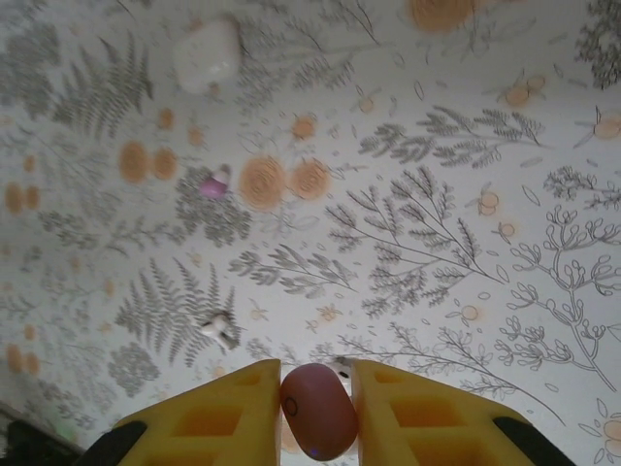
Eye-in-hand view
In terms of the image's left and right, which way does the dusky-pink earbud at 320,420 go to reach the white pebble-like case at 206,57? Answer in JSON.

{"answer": "left"}

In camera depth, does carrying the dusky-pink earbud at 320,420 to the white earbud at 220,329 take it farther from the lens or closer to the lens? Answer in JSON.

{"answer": "farther"}

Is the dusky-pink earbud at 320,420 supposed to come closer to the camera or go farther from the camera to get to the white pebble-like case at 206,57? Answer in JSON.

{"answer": "farther"}

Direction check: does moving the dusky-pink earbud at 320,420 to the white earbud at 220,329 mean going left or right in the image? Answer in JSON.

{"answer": "left"}

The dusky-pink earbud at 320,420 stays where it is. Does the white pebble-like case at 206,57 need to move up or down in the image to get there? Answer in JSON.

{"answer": "down"}

